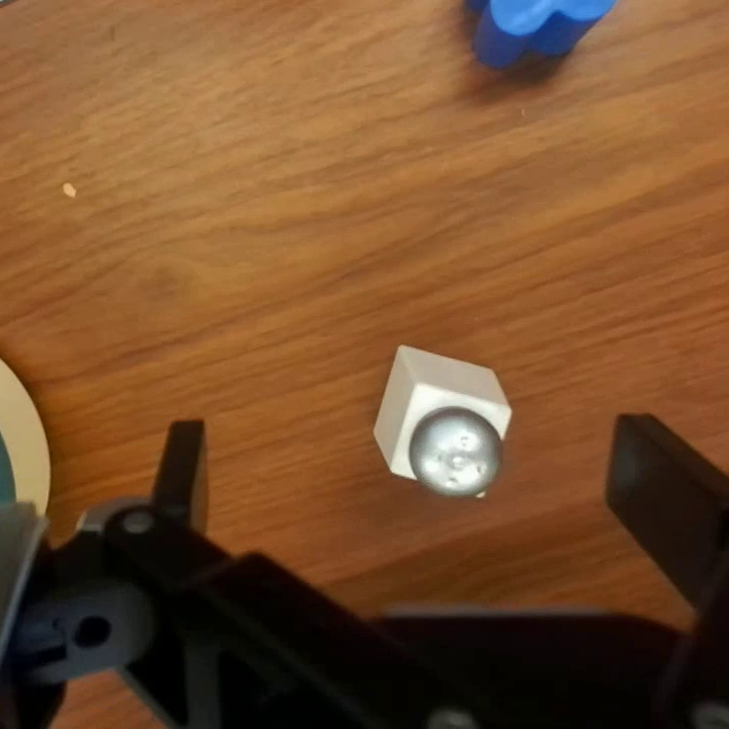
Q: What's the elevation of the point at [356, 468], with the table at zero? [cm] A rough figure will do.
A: Roughly 0 cm
